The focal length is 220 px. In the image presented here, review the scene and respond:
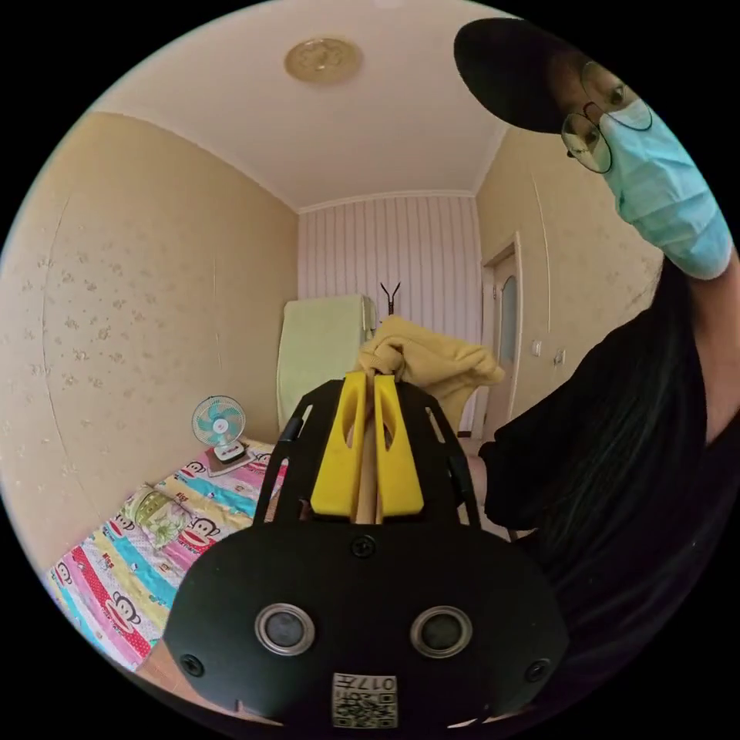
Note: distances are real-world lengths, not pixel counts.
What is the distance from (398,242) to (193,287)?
6.654 ft

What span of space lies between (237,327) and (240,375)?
0.423 meters

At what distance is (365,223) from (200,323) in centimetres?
200.4

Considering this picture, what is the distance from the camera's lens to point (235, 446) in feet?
4.509

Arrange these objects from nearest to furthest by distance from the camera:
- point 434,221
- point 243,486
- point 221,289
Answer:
1. point 243,486
2. point 221,289
3. point 434,221

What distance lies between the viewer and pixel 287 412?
218.5 centimetres

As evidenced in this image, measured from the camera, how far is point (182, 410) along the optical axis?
1140 mm

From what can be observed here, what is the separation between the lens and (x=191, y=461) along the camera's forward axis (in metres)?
1.170

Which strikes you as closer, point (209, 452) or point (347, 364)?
point (209, 452)

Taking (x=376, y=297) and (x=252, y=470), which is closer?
(x=252, y=470)

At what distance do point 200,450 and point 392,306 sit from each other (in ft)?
7.250

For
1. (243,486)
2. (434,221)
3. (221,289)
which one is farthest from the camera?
(434,221)

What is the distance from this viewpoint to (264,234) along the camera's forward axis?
5.893 ft

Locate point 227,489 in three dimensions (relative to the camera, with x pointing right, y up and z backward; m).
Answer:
(-0.852, -0.653, -0.995)

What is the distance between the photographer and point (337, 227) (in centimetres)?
218.5

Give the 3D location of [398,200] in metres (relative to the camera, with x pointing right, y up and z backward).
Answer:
(0.286, 2.026, -1.995)

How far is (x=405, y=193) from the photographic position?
194.9cm

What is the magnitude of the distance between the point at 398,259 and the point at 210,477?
257.5 centimetres

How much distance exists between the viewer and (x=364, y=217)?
2107 mm

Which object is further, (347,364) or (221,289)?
(347,364)

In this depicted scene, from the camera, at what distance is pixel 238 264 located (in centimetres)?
156.0

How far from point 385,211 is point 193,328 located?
226.1 centimetres

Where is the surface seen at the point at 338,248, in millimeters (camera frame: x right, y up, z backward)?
(-409, 1496, -2246)
